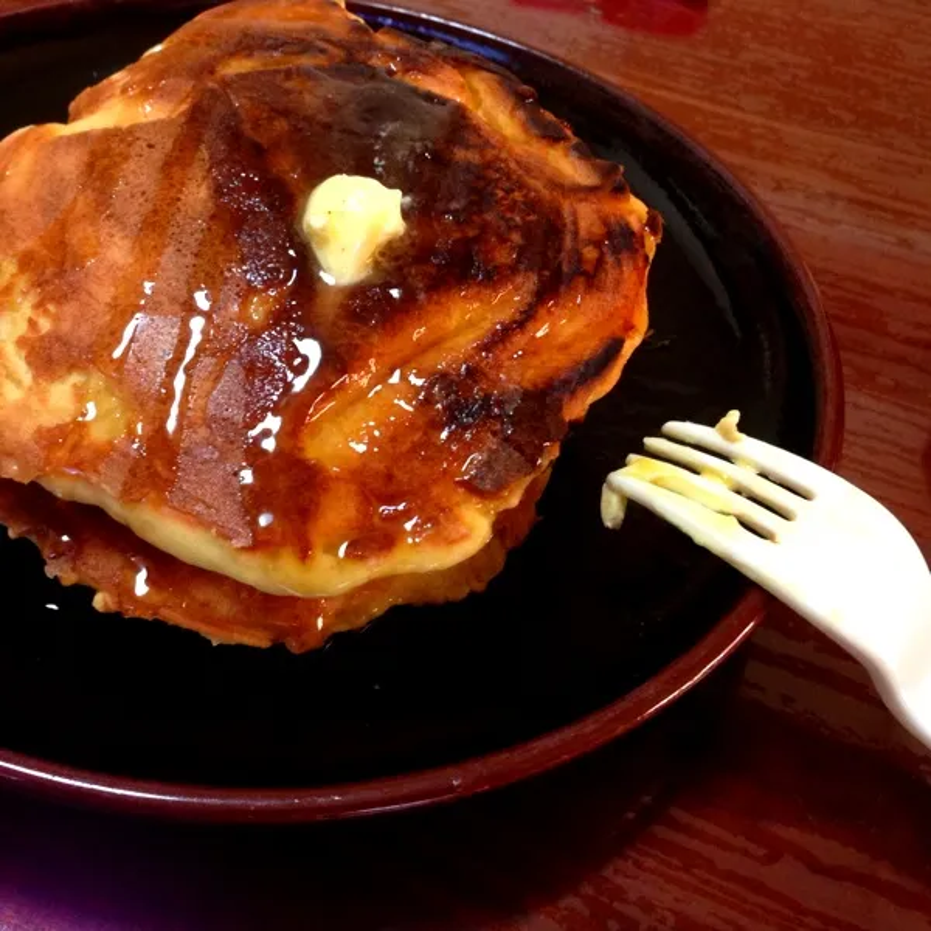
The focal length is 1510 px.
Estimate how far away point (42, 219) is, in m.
0.303
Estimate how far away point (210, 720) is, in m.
0.291
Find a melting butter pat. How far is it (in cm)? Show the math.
Position in the image: (351, 225)
Edge pixels: (326, 281), (371, 179)
Size in pixels = √((371 − 326)² + (281 − 179)²) = 111 px
Actual size ≈ 2.2 cm
Distance = focal length × actual size ÷ size in pixels = 1510 × 2.2 ÷ 111 = 29.9 cm
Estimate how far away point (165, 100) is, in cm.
32.4
